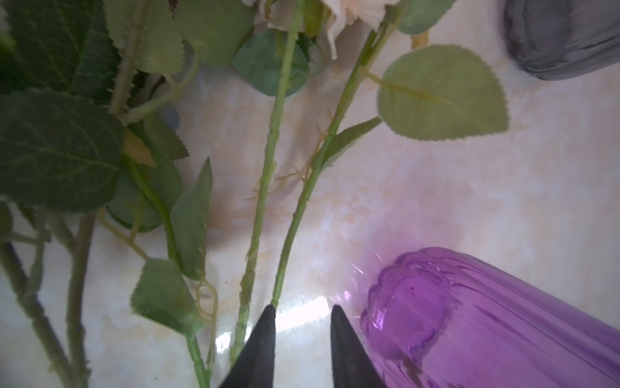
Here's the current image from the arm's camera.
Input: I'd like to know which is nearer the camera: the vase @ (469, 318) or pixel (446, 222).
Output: The vase @ (469, 318)
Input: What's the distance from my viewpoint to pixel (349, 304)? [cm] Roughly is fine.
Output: 16 centimetres
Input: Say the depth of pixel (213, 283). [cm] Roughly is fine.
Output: 13 centimetres
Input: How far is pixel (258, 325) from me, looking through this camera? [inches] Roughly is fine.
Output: 3 inches
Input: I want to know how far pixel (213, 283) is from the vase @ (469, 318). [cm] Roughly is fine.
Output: 14 centimetres
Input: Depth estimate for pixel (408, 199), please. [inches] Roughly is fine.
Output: 6 inches
